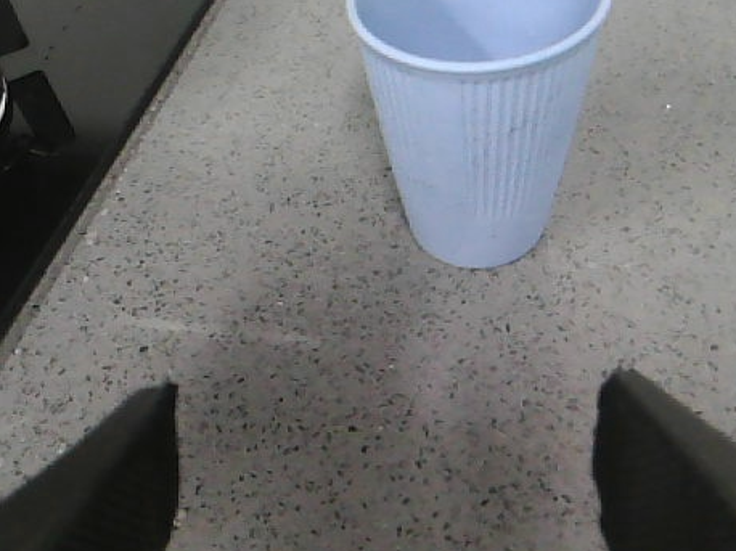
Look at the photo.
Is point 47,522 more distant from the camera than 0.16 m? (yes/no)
no
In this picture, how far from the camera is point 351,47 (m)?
0.415 m from the camera.
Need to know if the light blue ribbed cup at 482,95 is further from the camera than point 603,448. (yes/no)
yes
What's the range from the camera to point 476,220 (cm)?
28.0 cm, roughly.
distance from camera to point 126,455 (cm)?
9.5 cm.
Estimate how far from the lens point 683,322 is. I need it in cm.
That's 28.4 cm.
